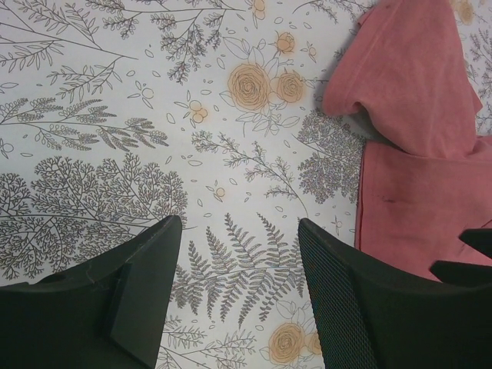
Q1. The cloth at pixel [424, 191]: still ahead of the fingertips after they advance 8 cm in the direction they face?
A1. Yes.

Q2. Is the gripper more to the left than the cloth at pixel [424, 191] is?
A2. Yes.

